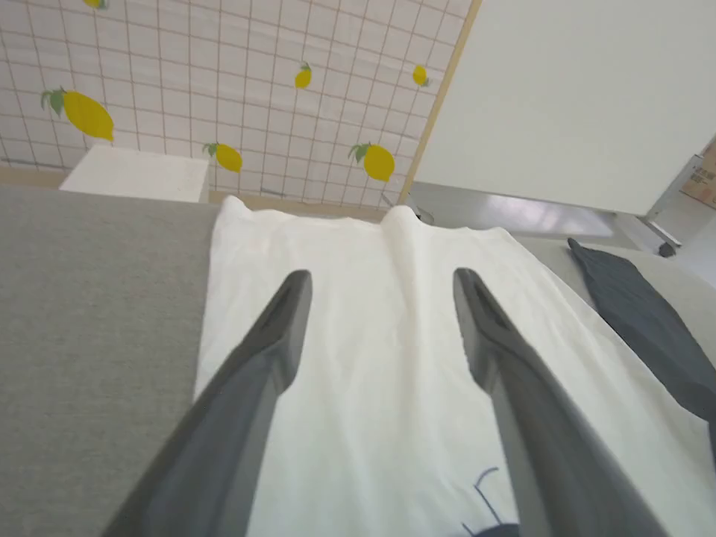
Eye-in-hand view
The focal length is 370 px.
[INFO] the white panel at <607, 98> z-depth: 104.9 centimetres.
[INFO] the spot at pixel <115, 210> range from camera: 30.8 centimetres.
[INFO] distance from camera to the spot at pixel <145, 89>: 67.7 centimetres.
[INFO] Euclidean distance the white panel at <607, 98> to the spot at pixel <115, 210>: 129.1 centimetres.
[INFO] distance between the spot at pixel <130, 204> and the spot at pixel <428, 130>: 68.3 centimetres.
[INFO] the spot at pixel <705, 326> camera depth: 40.6 centimetres.
